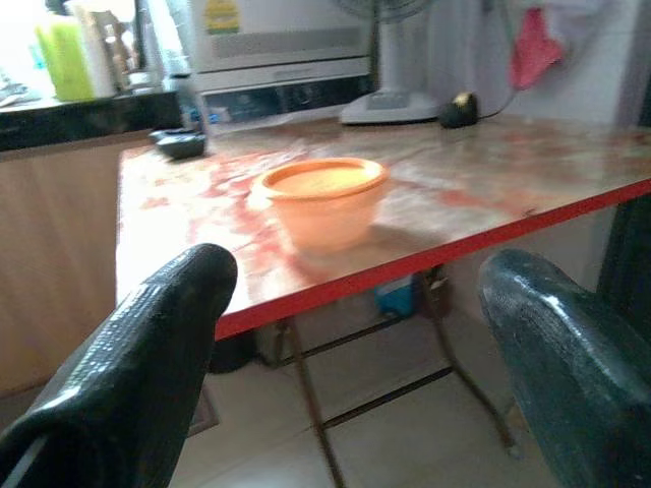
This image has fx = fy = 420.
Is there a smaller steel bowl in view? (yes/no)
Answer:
no
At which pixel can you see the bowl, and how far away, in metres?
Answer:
x=323, y=198, 0.325 m
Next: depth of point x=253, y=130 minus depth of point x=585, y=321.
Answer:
approx. 0.792 m
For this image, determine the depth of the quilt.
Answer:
I don't see a quilt.
